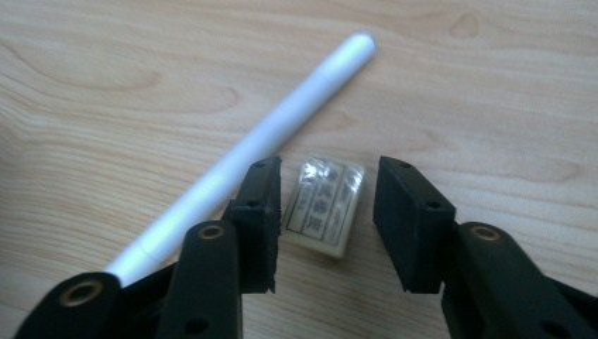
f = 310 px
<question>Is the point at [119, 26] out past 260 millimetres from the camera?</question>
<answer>no</answer>
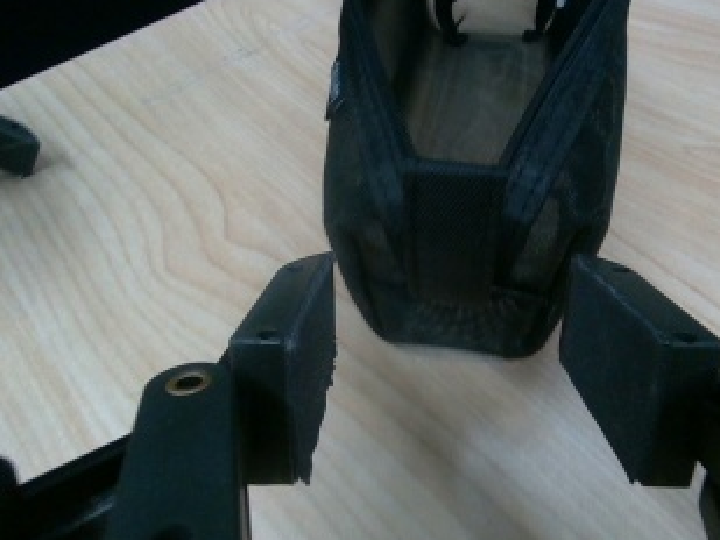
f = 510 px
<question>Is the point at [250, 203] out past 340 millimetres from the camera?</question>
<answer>no</answer>
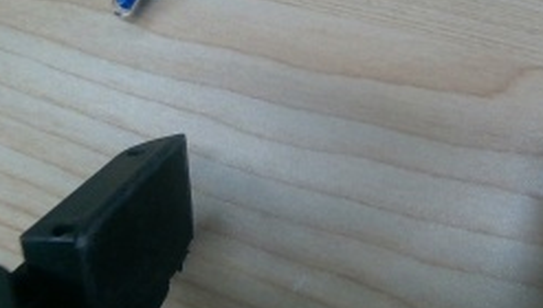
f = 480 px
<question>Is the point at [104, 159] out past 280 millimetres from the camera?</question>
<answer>no</answer>
